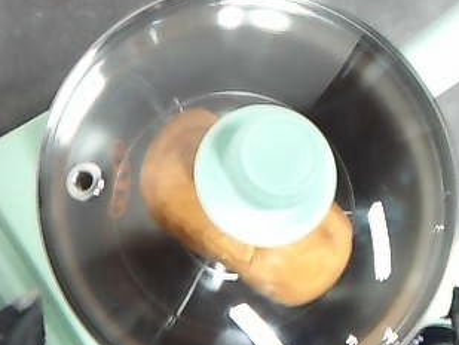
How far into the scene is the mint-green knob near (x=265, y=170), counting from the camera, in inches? 8.2
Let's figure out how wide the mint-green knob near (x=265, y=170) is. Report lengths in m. 0.047
